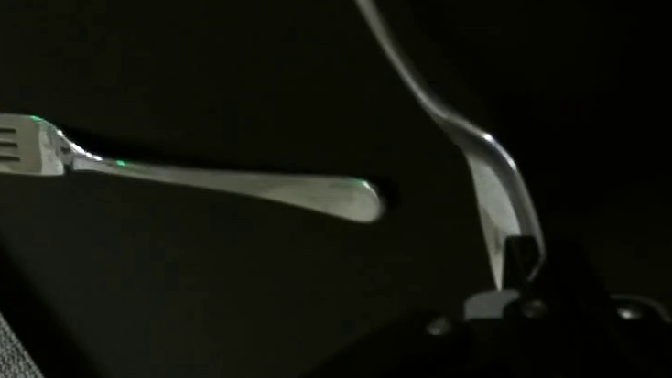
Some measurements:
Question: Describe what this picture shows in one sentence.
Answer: A shiny metal fork lies on a dark surface, and another curved metal utensil is at the dark gripper on the right.

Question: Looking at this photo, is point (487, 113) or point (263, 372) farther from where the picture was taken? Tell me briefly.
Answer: Point (263, 372) is the farther one.

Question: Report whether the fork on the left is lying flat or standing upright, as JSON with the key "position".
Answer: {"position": "lying flat"}

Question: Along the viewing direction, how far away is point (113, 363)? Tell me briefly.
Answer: That's 28.8 cm.

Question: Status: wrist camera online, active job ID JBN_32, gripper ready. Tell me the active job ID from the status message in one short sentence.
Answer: The active job ID is JBN_32.

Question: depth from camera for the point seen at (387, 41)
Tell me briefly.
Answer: Roughly 19.7 cm from the viewpoint.

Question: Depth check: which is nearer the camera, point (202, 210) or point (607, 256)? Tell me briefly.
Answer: Point (607, 256), by the look of it.

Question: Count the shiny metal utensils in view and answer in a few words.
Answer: Two utensils.

